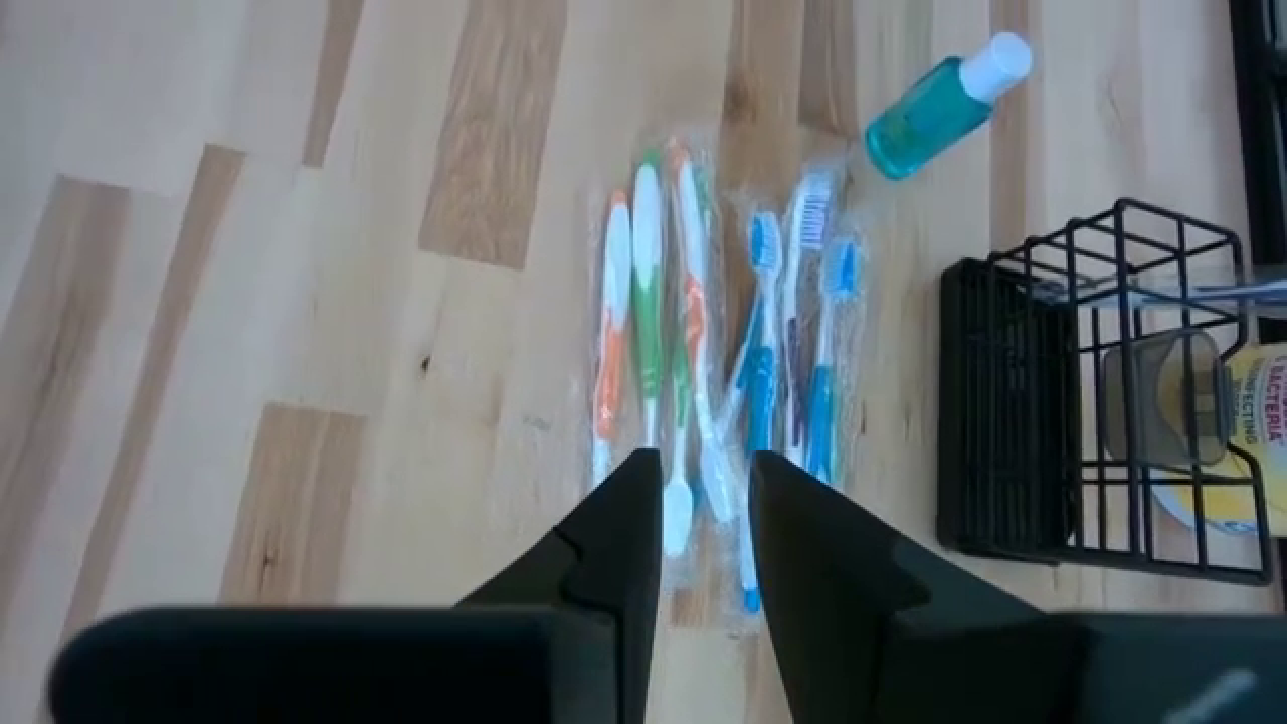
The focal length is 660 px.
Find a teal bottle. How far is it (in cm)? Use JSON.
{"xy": [940, 109], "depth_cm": 31.8}
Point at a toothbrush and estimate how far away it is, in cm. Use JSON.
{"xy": [618, 218], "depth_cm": 30.9}
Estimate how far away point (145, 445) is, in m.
0.238
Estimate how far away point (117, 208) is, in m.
0.249
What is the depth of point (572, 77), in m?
0.317
